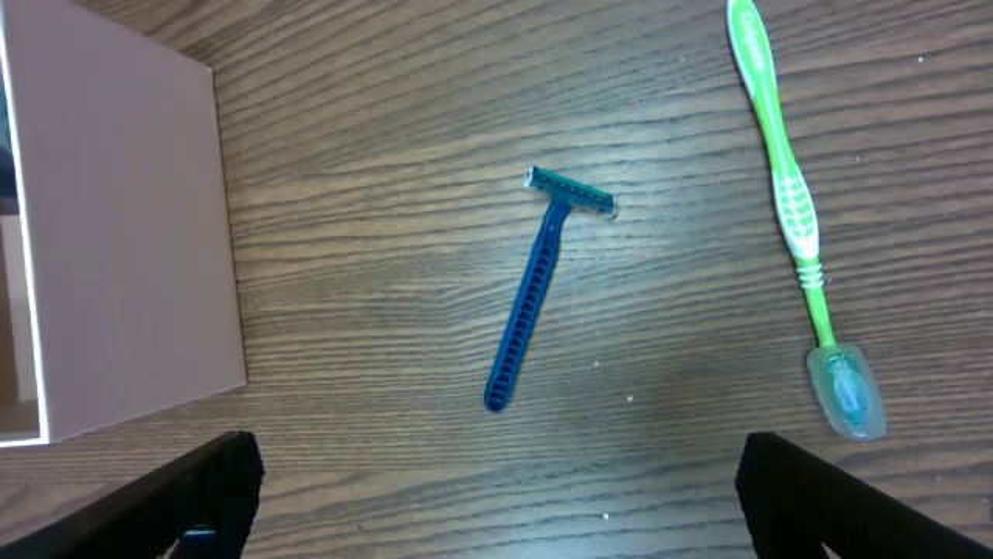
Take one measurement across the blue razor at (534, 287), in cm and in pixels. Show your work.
Actual size: about 11.4 cm
Edge pixels: (488, 408), (575, 182)
Size in pixels = sqrt((575 - 488)^2 + (408 - 182)^2) = 242 px
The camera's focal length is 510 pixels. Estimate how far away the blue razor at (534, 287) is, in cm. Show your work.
Depth = focal length * actual size / size in pixels = 510 * 11.4 / 242 = 24.0 cm
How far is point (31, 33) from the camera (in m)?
0.201
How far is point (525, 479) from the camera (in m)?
0.245
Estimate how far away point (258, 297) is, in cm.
28.6
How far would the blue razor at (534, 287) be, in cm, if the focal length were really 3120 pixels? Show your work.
Depth = focal length * actual size / size in pixels = 3120 * 11.4 / 242 = 147.0 cm
